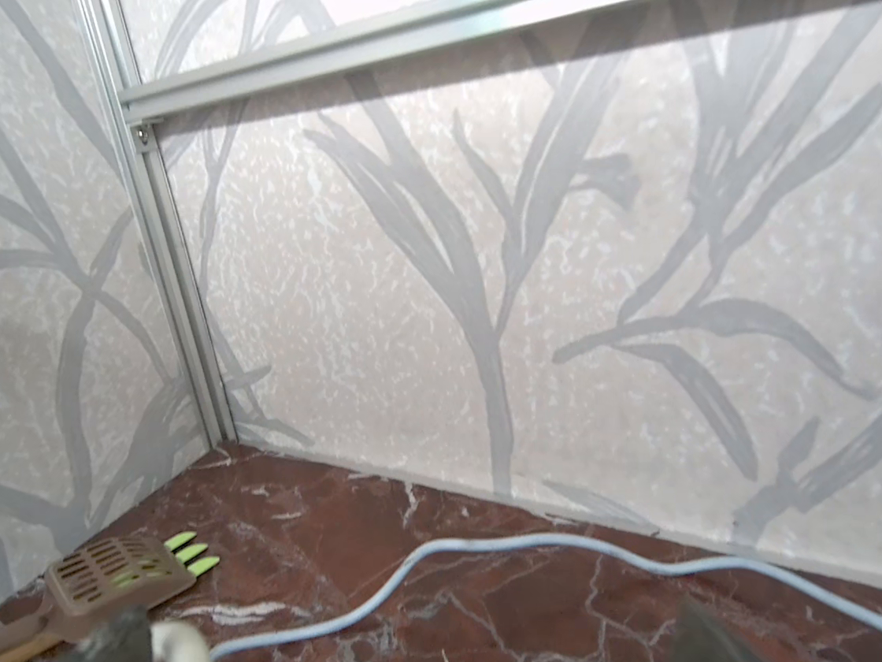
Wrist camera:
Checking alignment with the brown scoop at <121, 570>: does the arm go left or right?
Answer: left
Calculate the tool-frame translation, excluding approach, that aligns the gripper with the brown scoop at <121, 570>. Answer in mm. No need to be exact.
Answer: 237 left, 277 down
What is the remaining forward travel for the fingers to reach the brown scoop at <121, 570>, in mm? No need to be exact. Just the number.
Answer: 242
